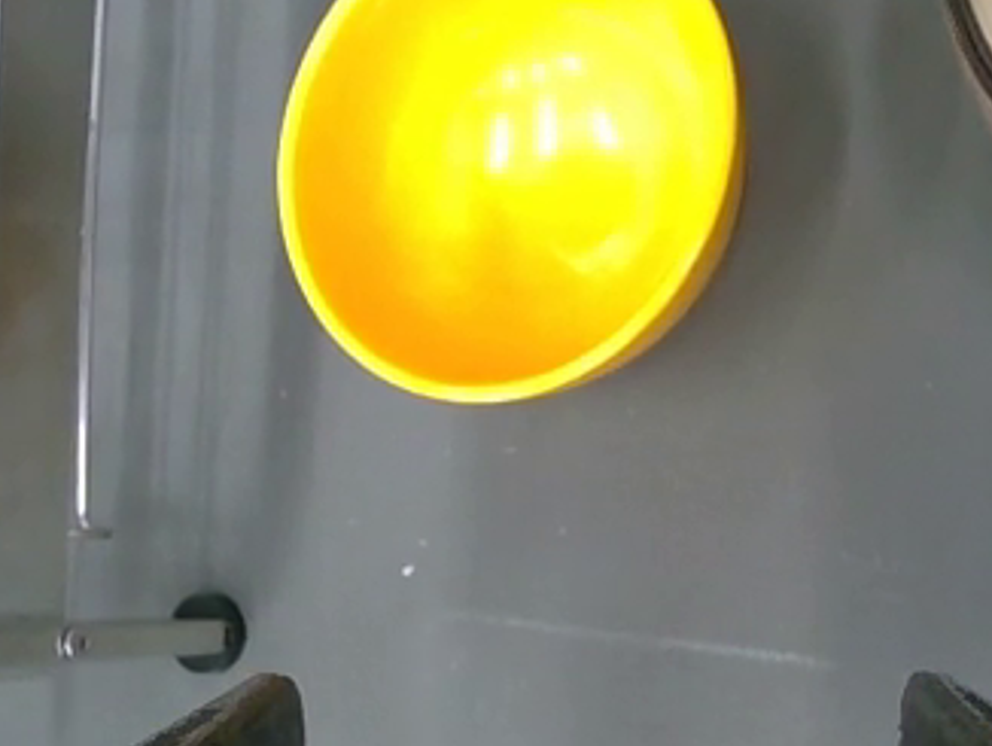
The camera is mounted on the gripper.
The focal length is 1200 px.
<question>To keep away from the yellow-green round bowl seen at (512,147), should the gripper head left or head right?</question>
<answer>right</answer>
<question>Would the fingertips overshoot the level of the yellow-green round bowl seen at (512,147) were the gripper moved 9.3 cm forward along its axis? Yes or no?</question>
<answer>no</answer>
